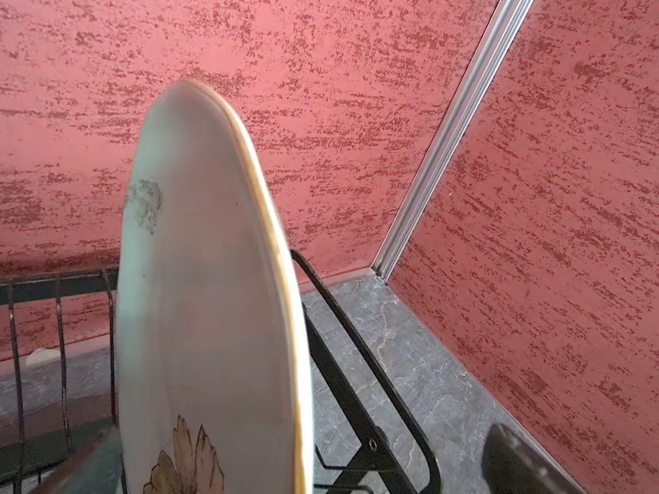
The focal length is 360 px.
Does the camera see pixel 382,465 from a shorter distance than pixel 482,1? True or false? Answer: true
Does the camera see pixel 108,120 from a shorter distance than pixel 401,356? True or false? Answer: true
Does the camera see pixel 413,288 from a shorter distance than pixel 339,219? True or false? Answer: false
Pixel 509,226 is how far from the camera? Answer: It's about 642 millimetres away.
Can you measure pixel 413,288 to pixel 482,1? Answer: The distance is about 493 millimetres.
